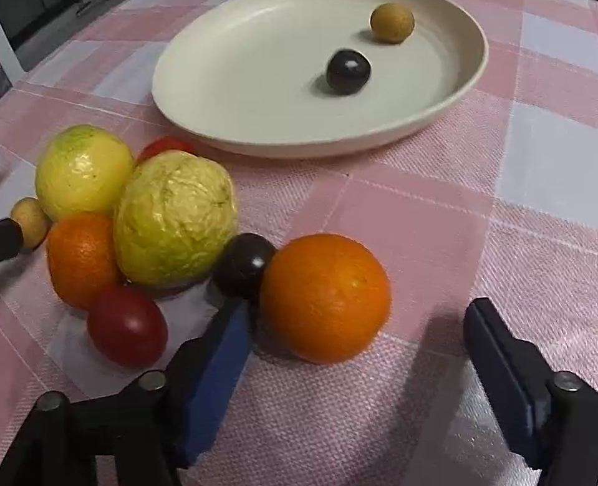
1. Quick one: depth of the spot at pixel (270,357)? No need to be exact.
About 13 cm.
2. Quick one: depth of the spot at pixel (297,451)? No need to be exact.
About 11 cm.
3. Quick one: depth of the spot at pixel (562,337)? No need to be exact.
About 11 cm.
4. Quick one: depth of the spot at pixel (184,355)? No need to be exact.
About 9 cm.
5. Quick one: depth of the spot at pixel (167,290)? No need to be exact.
About 15 cm.
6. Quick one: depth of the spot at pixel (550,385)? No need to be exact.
About 7 cm.
